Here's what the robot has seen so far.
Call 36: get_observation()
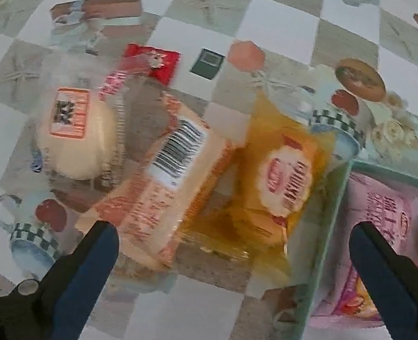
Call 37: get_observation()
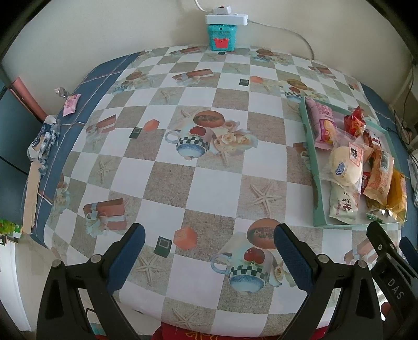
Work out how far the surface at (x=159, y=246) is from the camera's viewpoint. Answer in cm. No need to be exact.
I'd estimate 19 cm.

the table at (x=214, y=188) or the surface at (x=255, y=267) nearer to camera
The surface at (x=255, y=267) is nearer the lens.

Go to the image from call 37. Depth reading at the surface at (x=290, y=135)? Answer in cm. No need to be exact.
Approximately 23 cm.

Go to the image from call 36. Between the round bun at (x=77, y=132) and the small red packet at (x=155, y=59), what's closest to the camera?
the round bun

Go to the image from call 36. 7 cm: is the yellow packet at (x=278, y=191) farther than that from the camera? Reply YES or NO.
YES

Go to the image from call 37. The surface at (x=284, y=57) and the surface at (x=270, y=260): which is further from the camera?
I think the surface at (x=284, y=57).

